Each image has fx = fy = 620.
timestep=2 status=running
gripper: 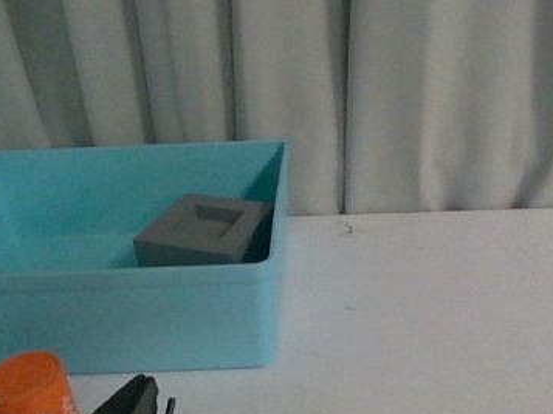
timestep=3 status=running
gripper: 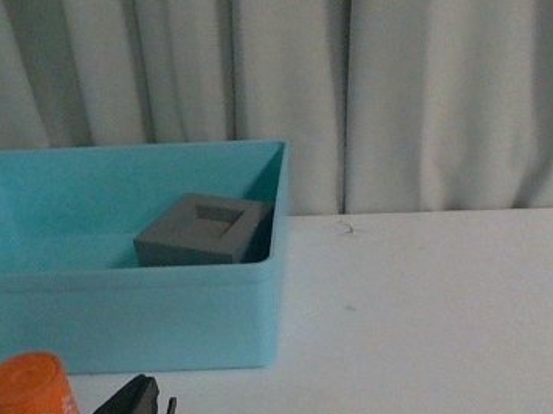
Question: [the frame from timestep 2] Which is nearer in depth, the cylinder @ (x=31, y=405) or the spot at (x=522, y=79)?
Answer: The cylinder @ (x=31, y=405).

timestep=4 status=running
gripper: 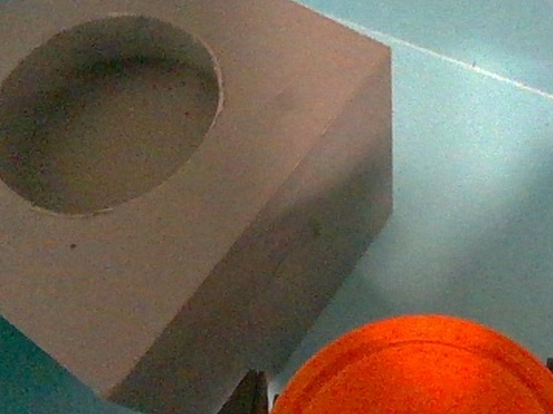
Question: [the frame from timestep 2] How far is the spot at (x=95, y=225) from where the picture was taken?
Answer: 0.686 m.

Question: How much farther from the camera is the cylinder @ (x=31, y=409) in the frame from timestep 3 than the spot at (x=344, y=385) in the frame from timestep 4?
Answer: 0.278 m.

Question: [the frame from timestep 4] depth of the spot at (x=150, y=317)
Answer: 0.115 m.

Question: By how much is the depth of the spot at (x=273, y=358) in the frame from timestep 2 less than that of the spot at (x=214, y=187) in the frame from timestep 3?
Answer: 0.167 m.

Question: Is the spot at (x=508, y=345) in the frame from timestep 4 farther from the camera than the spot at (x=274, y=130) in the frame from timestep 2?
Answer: No.

